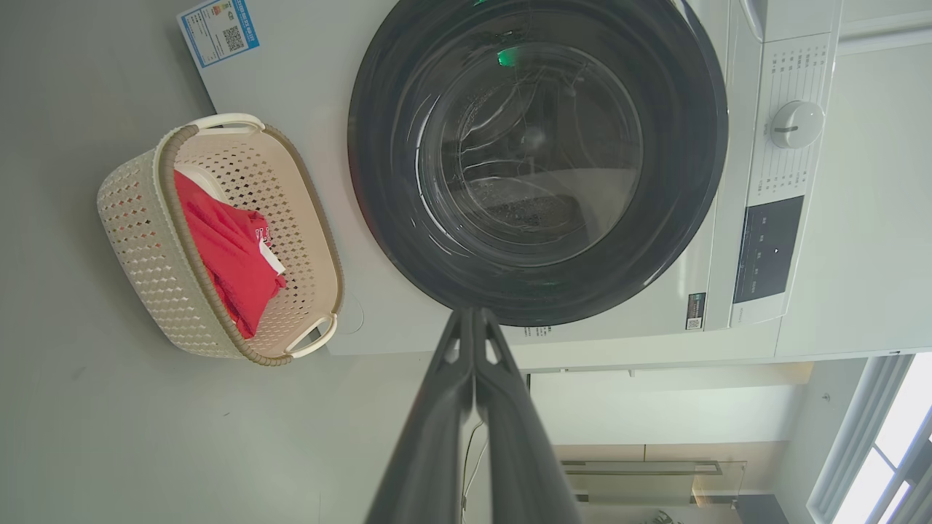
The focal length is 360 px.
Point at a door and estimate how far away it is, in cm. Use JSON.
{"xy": [539, 160], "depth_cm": 50.8}
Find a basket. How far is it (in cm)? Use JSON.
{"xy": [145, 247], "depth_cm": 33.3}
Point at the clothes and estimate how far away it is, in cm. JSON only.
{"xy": [229, 251], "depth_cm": 42.3}
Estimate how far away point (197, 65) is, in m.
0.459
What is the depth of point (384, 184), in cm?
48.9
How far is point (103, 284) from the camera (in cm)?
35.4
